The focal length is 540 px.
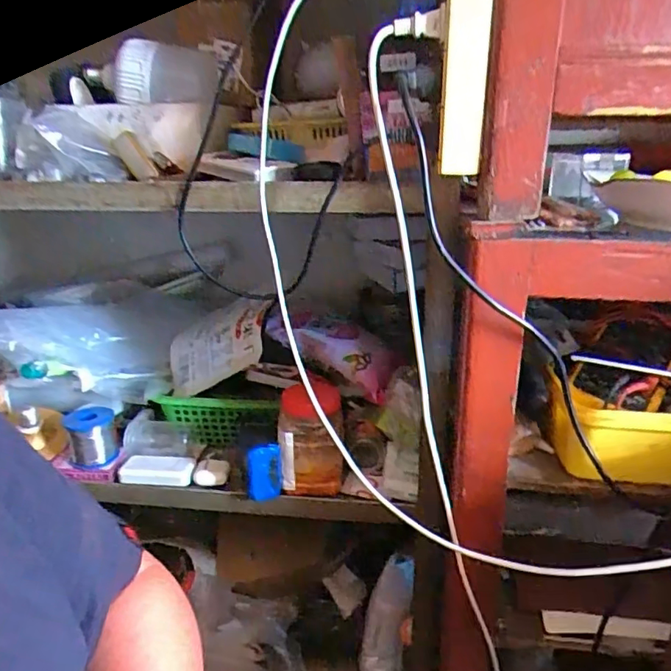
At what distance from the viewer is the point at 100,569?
31.7cm

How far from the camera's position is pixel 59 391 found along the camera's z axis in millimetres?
790

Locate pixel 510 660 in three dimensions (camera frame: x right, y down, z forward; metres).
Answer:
(0.254, 0.469, 0.786)

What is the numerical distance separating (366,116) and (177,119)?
230mm

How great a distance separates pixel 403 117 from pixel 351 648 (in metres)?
0.766

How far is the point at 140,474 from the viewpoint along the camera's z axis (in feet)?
2.291

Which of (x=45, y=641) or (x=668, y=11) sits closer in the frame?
(x=45, y=641)

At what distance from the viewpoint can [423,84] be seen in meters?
0.449

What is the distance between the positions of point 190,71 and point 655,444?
0.632 m

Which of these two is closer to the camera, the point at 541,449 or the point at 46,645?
the point at 46,645

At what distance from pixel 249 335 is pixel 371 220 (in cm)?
27.6

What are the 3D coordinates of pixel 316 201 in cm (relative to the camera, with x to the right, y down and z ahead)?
(-1.9, -13.3, 53.9)

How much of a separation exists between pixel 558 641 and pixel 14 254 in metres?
1.248

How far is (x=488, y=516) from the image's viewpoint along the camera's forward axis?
1.759 feet

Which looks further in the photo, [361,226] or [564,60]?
[361,226]

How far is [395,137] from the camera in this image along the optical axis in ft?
1.561

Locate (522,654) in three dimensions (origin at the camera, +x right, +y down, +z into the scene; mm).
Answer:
(269, 457, 780)

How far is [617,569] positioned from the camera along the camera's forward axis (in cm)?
38.5

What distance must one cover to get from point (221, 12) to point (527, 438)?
0.611m

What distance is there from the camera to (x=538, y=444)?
1.850ft

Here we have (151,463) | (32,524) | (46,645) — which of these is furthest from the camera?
(151,463)

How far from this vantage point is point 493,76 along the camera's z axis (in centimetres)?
44.9

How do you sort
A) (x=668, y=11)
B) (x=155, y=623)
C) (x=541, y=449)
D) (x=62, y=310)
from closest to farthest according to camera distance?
(x=155, y=623), (x=668, y=11), (x=541, y=449), (x=62, y=310)
